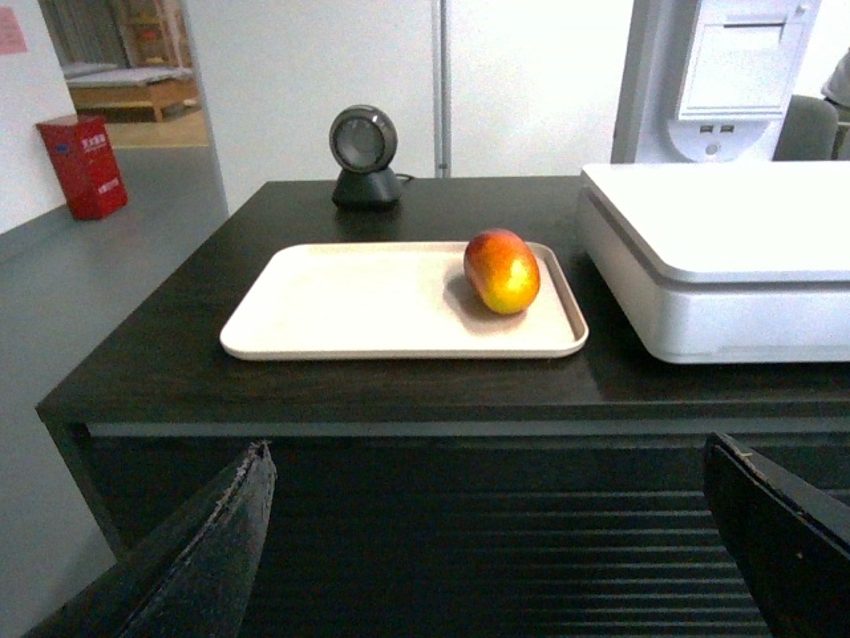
If the gripper slid straight sideways into the mango, which side of the mango, as the camera sees it, would take the hit, left or right? Left
Holding the mango still, which way must the gripper be shifted, left or right as the camera sees it, to end up at the mango? Right
